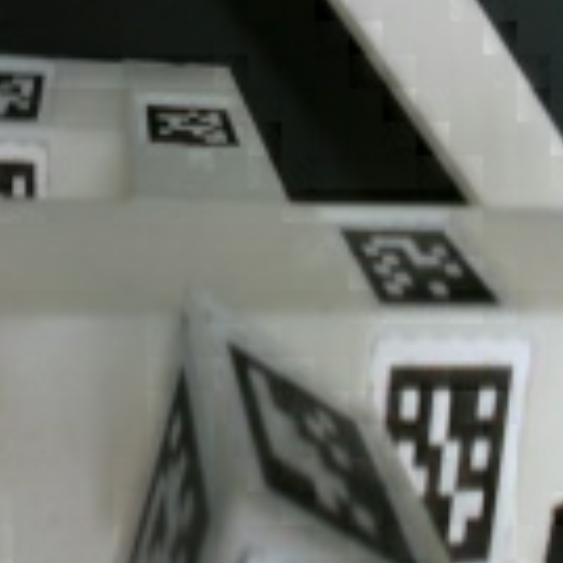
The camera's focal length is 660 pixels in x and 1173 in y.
Tell me the distance from the camera to the point at (212,212). [m] Number only.
0.117

Tell me the distance from the camera to the point at (434,397). [m] Number only.
0.105

Tell me the distance from the camera to the point at (228,535). [m] Number only.
0.062

Tell me the distance from the camera to the point at (144,405). [m] Number only.
0.092

